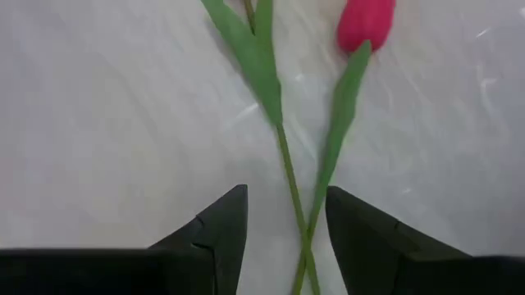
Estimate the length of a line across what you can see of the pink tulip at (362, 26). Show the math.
True size ≈ 3.2 cm
Edge pixels: (338, 26), (390, 26)
Size in pixels = 390 - 338 = 52 px
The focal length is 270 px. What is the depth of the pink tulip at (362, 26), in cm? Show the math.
Distance = focal length · true size / size in pixels = 270 · 3.2 / 52 = 16.6 cm
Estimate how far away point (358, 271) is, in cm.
7.8
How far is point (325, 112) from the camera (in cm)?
18.5
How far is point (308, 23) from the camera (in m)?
0.19
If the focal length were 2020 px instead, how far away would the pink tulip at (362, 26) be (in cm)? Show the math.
Distance = focal length · true size / size in pixels = 2020 · 3.2 / 52 = 124.3 cm
